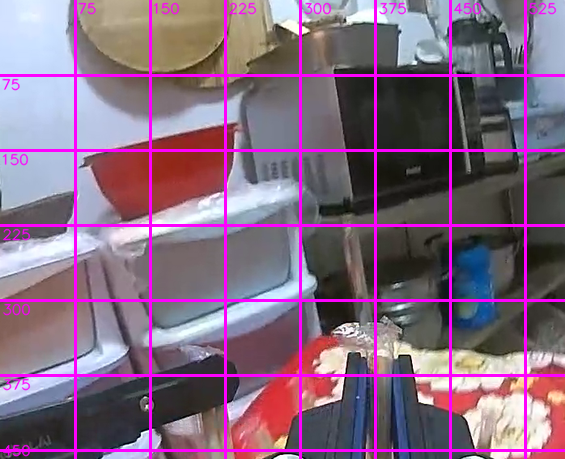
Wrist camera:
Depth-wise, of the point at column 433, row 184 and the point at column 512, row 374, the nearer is the point at column 512, row 374.
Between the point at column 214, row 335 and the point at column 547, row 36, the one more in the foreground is the point at column 214, row 335.
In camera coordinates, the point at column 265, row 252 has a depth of 0.855 meters.
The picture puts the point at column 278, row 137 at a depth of 1.072 meters.
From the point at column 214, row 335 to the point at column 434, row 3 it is 1.439 meters.
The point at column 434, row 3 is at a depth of 1.605 meters.
